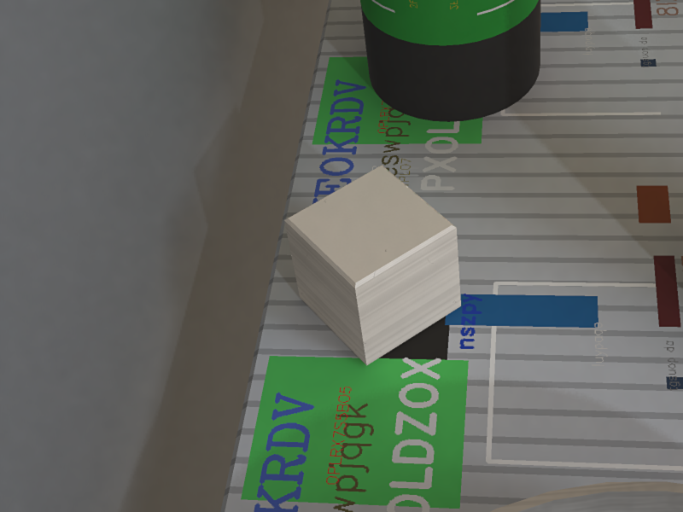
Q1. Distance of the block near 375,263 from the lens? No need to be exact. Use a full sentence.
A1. The range from the camera to the block near 375,263 is 16 inches.

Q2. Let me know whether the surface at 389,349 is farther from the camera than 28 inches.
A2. No.

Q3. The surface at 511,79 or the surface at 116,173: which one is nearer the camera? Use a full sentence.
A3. Checking the surface at 511,79 against the surface at 116,173, the one with less depth is the surface at 116,173.

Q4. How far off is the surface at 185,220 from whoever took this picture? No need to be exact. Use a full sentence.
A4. The scene depth at the surface at 185,220 is 20 inches.

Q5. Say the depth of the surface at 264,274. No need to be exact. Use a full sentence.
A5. In camera coordinates, the surface at 264,274 has a depth of 26 inches.

